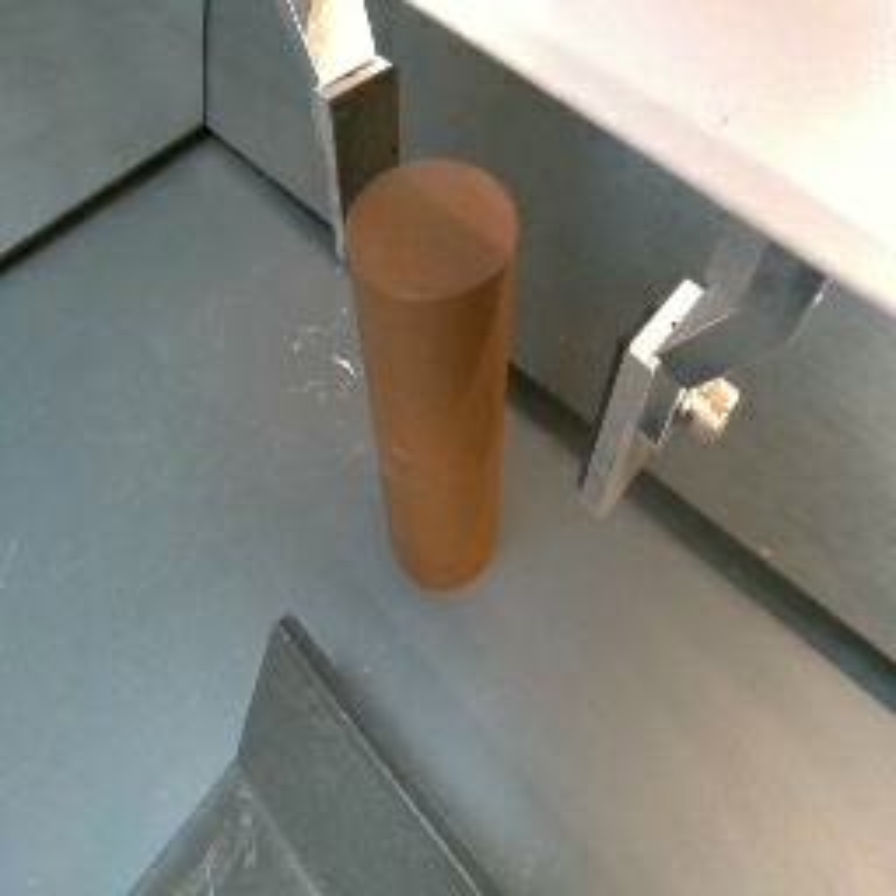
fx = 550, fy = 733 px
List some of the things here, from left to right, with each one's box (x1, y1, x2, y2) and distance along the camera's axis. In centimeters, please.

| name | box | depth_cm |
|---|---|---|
| dark gray metal bracket | [133, 620, 497, 896] | 14.5 |
| dark gray metal bracket | [276, 0, 399, 259] | 11.9 |
| brown cylinder | [346, 161, 518, 588] | 12.3 |

